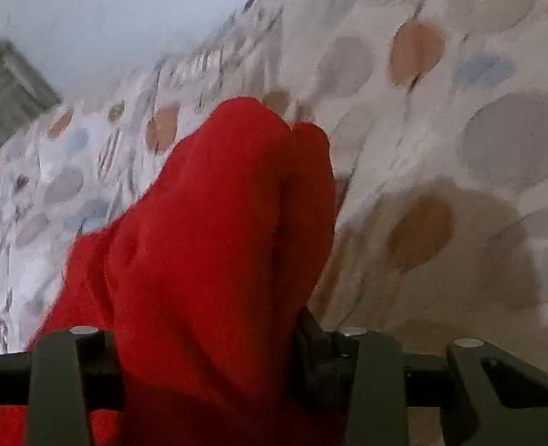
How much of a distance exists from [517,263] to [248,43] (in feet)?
1.283

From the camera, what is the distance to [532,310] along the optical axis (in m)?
0.231

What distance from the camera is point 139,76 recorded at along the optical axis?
2.267ft

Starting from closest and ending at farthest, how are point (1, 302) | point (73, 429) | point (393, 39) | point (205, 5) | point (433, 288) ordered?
point (73, 429), point (433, 288), point (393, 39), point (1, 302), point (205, 5)

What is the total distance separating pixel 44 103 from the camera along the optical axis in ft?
5.997

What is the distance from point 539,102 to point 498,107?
0.028 metres

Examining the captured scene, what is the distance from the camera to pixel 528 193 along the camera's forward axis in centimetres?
27.2

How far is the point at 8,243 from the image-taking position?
2.275 ft

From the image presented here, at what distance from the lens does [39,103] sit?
1.820 metres

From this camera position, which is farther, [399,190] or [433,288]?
[399,190]

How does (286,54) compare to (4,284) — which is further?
(4,284)

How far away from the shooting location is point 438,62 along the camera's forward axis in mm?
375

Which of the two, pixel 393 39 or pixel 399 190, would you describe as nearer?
pixel 399 190

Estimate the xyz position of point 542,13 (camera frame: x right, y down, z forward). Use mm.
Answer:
(199, -146, 332)

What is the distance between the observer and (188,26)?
1526 mm

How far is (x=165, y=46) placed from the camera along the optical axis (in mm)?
1591

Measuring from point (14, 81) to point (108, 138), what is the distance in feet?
4.426

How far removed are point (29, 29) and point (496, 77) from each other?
1.798 metres

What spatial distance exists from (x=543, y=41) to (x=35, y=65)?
1.884 meters

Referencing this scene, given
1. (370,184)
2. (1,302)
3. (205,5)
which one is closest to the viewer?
(370,184)

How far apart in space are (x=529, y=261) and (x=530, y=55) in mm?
157

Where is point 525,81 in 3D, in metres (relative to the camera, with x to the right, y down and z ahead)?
(0.166, -0.088, 0.314)

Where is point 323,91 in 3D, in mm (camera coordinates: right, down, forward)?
(45, -116, 467)
